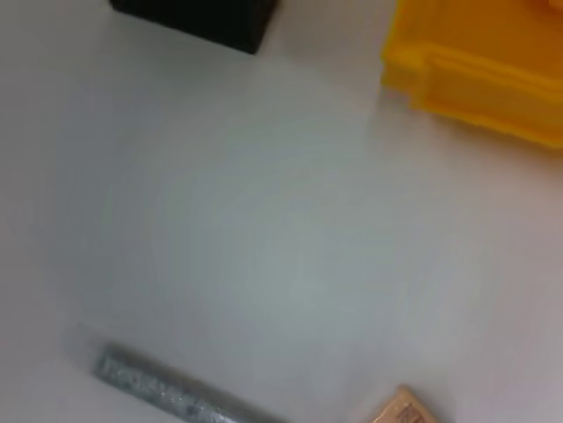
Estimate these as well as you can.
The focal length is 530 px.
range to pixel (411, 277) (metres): 0.225
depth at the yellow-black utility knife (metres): not found
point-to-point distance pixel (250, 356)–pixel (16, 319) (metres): 0.101
